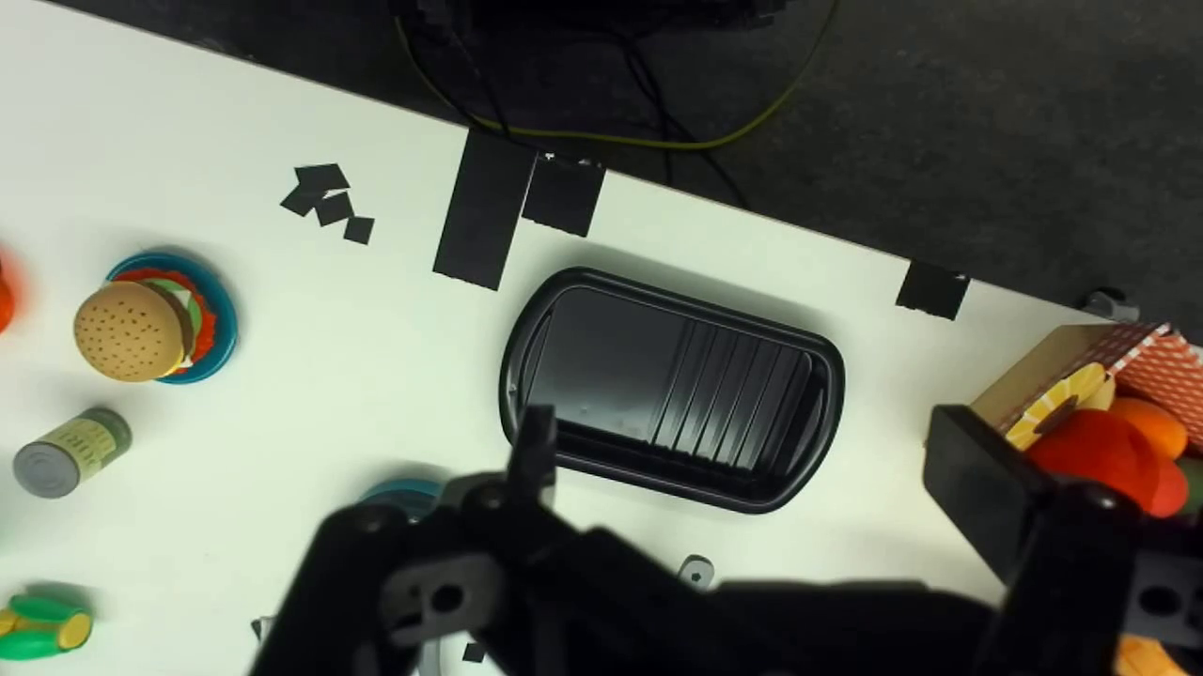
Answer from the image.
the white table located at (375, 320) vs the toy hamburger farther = white table
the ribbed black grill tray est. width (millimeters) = 151
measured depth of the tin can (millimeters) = 487
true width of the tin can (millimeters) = 42
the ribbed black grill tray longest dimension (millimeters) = 257
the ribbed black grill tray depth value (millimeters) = 531
